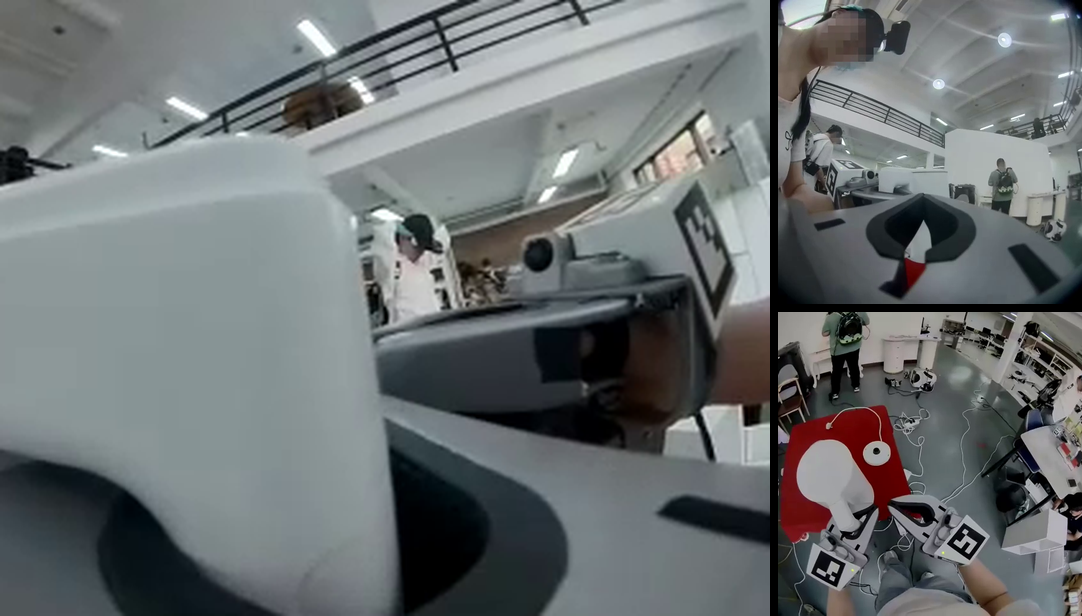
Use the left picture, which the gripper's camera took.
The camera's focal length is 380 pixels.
From the viewpoint of this photo, point (648, 108) is 3.88 metres away.
From where the picture was taken, point (663, 157) is about 5.25 metres away.
From point (610, 24) to point (655, 49) it is 0.43 metres.
From the viewpoint of this photo, point (486, 218) is 7.54 metres away.
Measured from the camera, point (45, 155) is 5.06 metres away.
